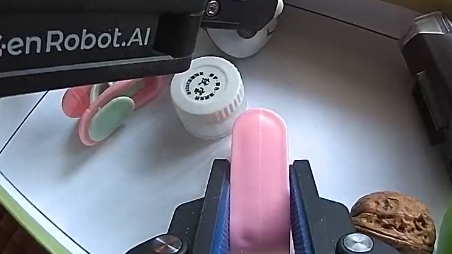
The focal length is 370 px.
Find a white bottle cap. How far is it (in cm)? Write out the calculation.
Position in the image: (208, 96)
Endpoints: (176, 114), (242, 81)
Span in the image = √((242 - 176)² + (114 - 81)²) = 74 px
True span ≈ 2.6 cm
Distance = focal length · true span / span in the image = 370 · 2.6 / 74 = 13.0 cm
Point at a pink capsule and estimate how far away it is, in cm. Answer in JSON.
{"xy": [260, 181], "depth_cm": 10.5}
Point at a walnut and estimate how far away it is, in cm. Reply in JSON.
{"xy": [393, 226], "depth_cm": 9.6}
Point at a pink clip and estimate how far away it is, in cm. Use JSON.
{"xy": [111, 105], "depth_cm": 13.7}
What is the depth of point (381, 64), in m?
0.155
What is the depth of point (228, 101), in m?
0.129
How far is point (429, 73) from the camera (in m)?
0.124
